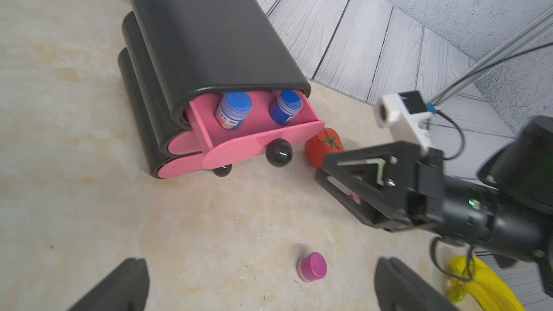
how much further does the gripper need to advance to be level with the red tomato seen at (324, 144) around 34.1 cm
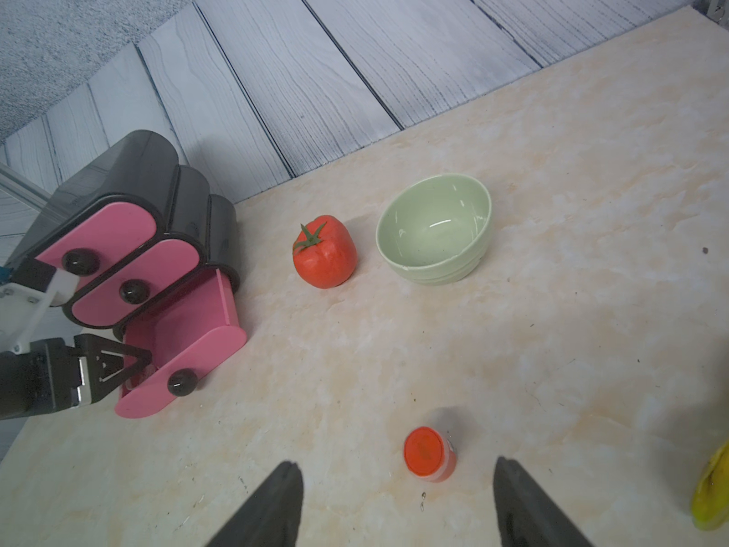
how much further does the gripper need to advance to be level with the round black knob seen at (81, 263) around 24.9 cm
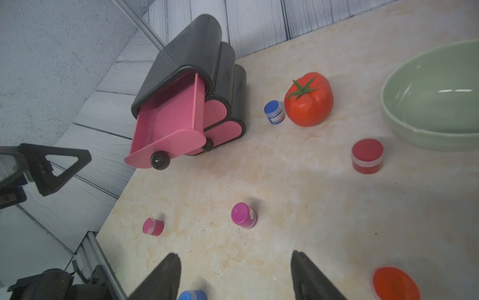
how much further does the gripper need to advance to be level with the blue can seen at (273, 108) around 27.6 cm
